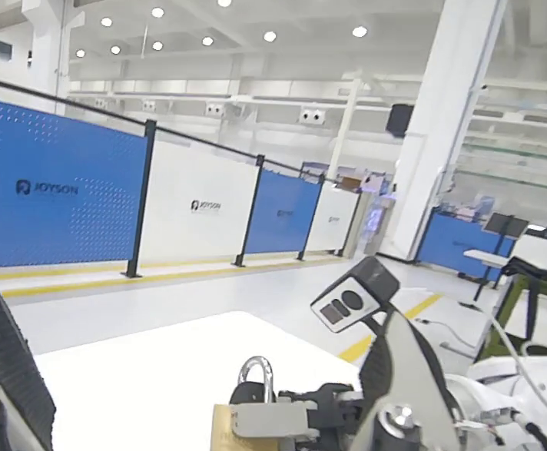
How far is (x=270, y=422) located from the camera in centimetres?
22.0

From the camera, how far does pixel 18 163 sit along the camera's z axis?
1.943m

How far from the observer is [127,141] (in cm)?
253.2

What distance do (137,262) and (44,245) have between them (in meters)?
0.759

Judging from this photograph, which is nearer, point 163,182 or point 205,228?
point 163,182

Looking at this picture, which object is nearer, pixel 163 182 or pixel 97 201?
pixel 97 201

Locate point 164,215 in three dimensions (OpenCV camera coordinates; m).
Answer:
(-0.885, -0.092, 2.965)

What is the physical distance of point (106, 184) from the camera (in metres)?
2.447

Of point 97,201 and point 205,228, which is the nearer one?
point 97,201

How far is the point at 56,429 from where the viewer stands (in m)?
0.354

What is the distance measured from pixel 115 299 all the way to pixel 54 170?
0.870 meters

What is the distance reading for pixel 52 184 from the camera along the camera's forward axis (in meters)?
2.128

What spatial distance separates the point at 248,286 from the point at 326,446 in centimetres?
307.2

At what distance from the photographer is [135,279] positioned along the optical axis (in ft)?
8.641

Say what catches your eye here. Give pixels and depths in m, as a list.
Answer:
- padlock [237, 437]: 0.217 m

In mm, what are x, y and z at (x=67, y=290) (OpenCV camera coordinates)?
(-1281, 384, 2098)

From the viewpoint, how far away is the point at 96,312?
1.949 m

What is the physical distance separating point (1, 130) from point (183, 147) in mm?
1350
